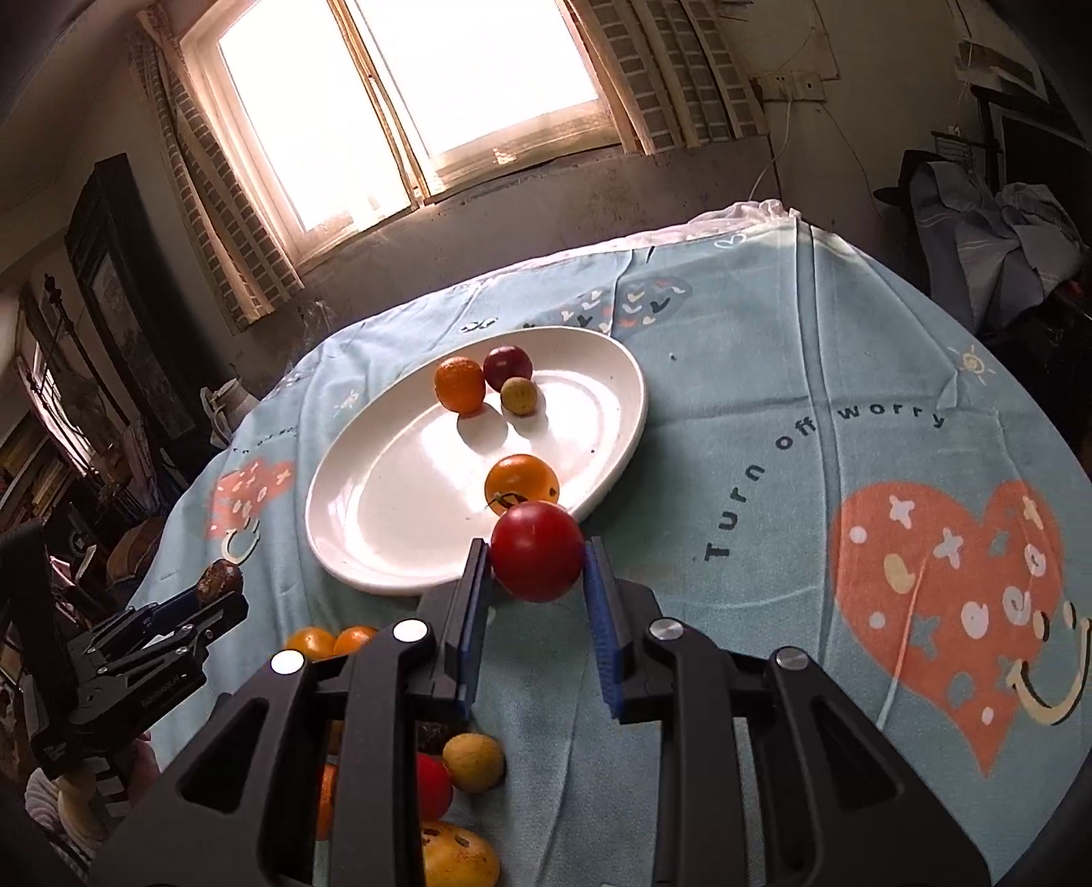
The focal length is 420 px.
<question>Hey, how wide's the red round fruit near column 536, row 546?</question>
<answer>0.026 m</answer>
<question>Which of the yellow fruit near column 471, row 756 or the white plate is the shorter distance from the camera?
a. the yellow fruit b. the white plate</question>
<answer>a</answer>
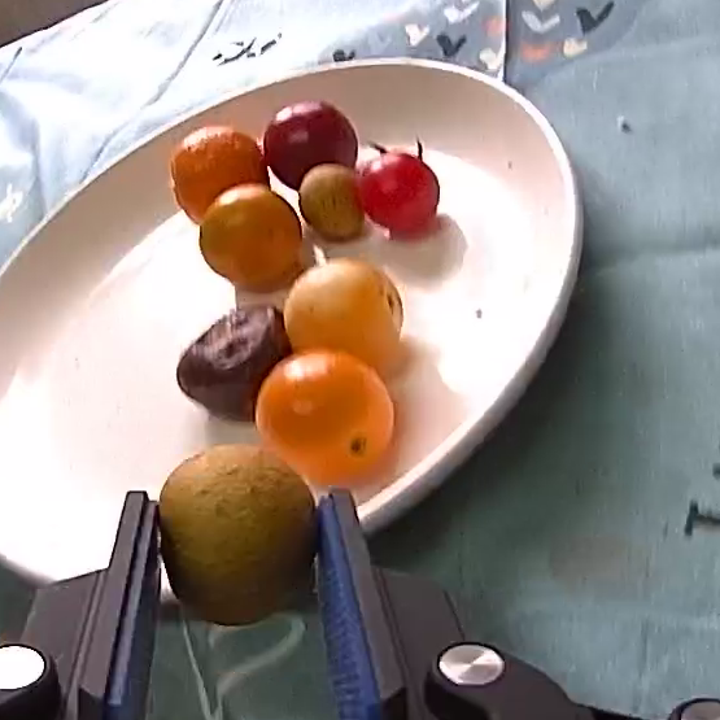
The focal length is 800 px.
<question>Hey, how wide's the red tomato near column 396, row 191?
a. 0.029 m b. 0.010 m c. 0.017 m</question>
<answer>a</answer>
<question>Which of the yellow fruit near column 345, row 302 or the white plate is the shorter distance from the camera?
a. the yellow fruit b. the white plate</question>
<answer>a</answer>
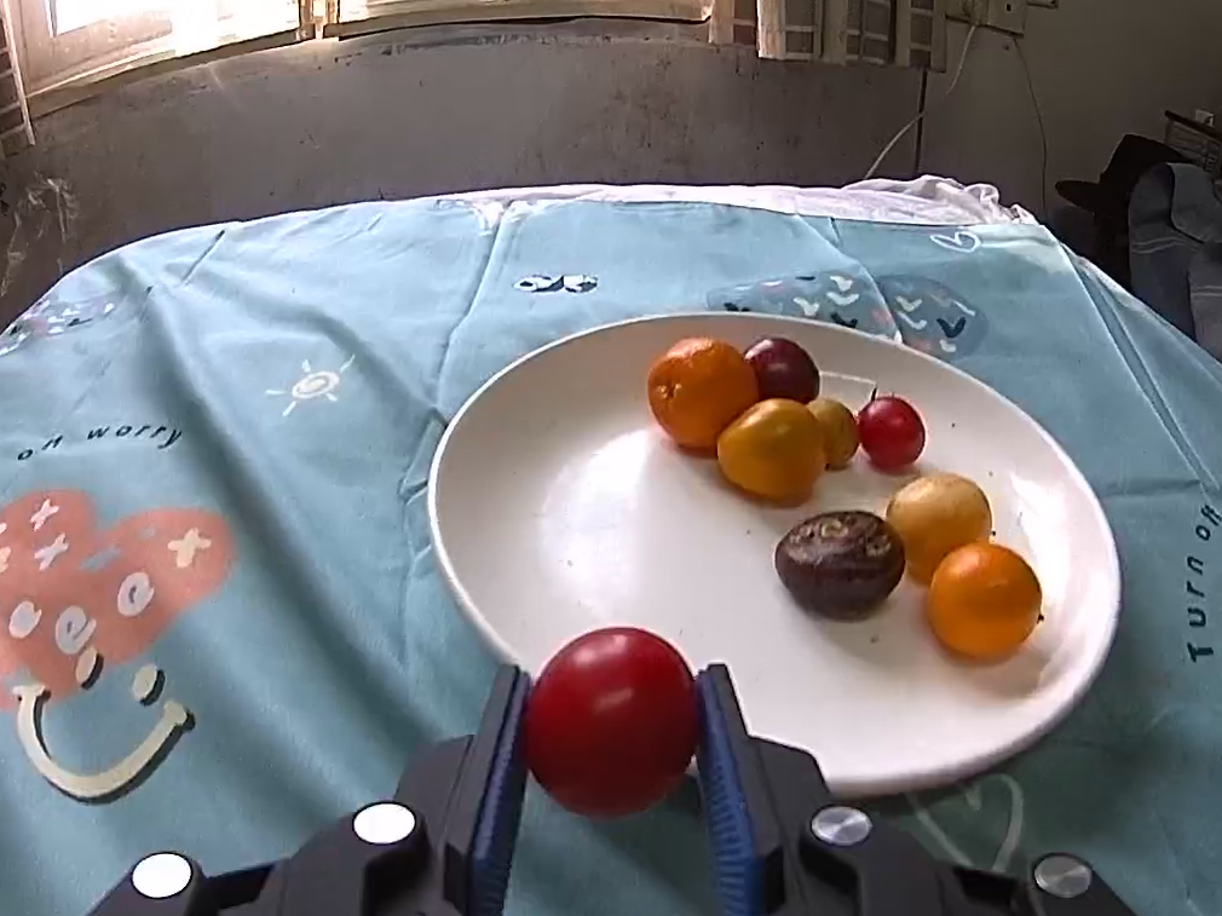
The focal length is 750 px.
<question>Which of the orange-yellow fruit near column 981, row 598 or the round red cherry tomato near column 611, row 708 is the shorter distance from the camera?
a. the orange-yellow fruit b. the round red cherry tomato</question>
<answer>b</answer>
